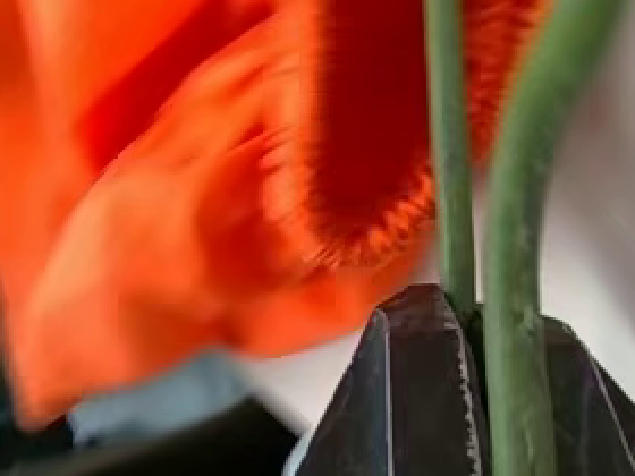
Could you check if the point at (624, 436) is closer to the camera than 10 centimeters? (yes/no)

yes

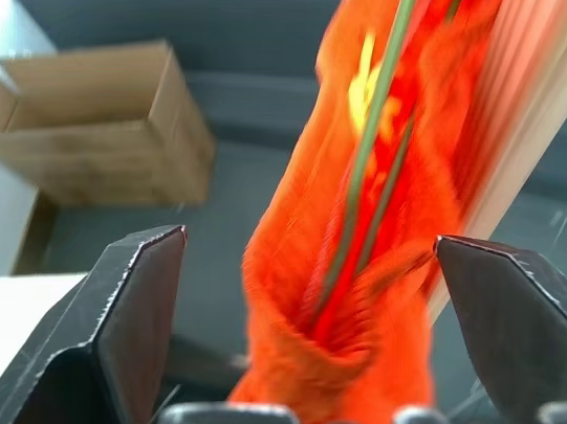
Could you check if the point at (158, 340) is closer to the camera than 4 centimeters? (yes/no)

no

